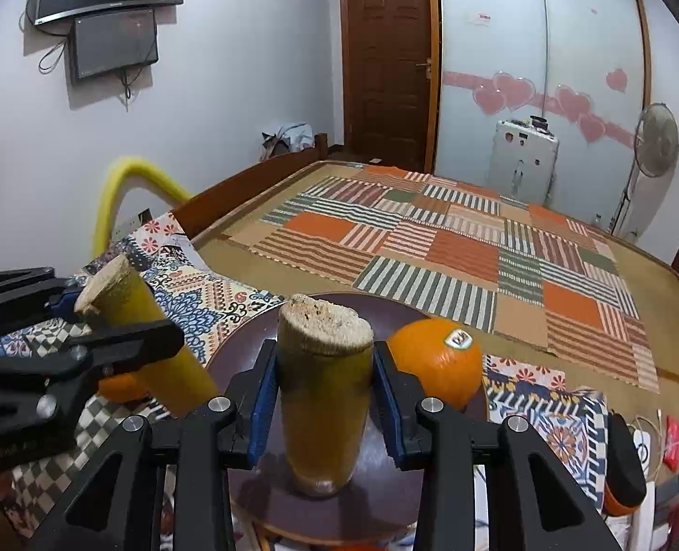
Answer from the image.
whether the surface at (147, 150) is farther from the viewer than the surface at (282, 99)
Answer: Nope
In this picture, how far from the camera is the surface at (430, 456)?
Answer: 6.1 cm
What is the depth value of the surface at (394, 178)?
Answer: 108.3 cm
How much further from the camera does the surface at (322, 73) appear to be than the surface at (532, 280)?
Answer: 150.1 cm
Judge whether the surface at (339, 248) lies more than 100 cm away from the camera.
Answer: Nope
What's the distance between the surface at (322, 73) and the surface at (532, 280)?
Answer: 238.6 cm
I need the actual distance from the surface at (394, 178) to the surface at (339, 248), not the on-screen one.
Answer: 54.7 cm
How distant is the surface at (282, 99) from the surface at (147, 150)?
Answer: 112.2 cm
